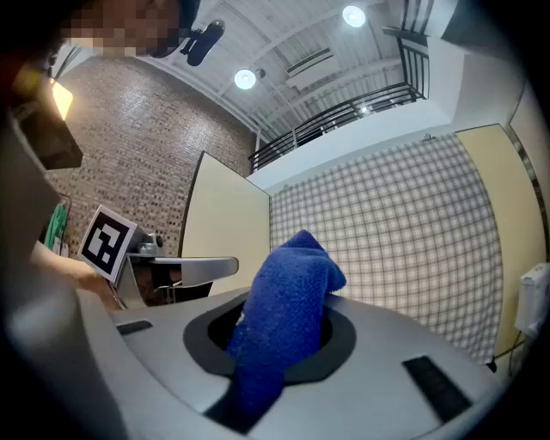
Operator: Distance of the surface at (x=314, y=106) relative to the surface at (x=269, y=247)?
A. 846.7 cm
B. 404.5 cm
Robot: B
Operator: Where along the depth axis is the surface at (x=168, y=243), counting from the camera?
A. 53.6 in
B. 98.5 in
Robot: A
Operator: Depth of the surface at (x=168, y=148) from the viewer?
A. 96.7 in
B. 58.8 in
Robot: B
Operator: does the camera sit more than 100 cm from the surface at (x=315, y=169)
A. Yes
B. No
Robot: A
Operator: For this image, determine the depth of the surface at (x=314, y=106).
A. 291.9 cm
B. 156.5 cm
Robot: A
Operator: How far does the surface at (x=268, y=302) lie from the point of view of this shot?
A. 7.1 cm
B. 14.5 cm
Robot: A
